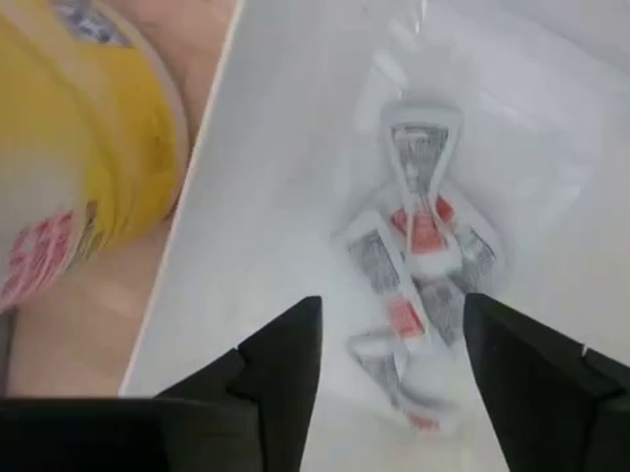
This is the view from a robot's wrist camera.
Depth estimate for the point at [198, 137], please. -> I'd estimate 175 mm.
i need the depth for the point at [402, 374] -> Its depth is about 191 mm.
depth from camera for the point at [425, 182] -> Looks like 154 mm.
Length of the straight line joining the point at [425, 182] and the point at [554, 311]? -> Close to 75 mm.
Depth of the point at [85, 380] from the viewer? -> It's roughly 248 mm from the lens.
